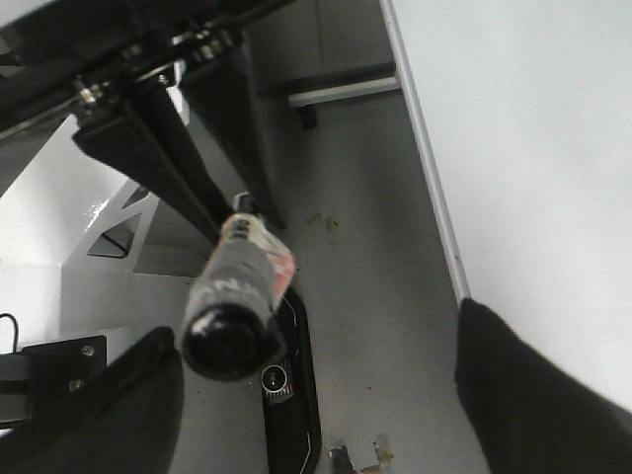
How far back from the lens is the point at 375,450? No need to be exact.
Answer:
roughly 42 inches
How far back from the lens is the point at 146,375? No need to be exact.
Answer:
roughly 4 inches
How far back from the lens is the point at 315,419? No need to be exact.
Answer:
roughly 42 inches
